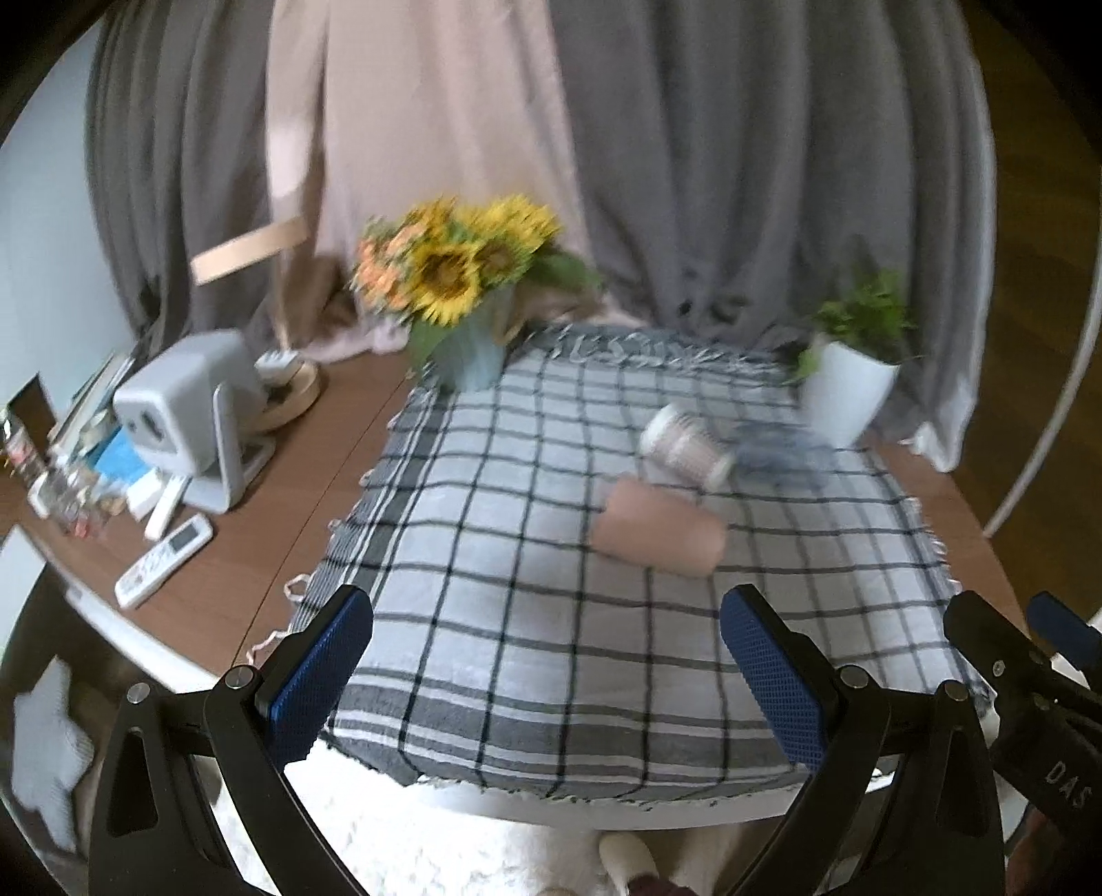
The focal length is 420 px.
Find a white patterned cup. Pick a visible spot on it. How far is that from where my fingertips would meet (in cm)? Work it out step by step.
Where the fingertips would meet: at (544, 577), depth ≈ 13.1 cm
White patterned cup: at (686, 445), depth ≈ 43.3 cm
Forward = object depth - fingertip depth = 43.3 - 13.1 = 30.2 cm
Right of the fingertips ≈ 15.1 cm
Down from the fingertips ≈ -5.8 cm
Distance = sqrt(forward^2 + right^2 + down^2) = sqrt(30.2^2 + 15.1^2 + (-5.8)^2) = 34.3 cm
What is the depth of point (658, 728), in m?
0.263
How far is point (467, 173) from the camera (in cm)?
51.7
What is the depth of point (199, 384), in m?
0.343
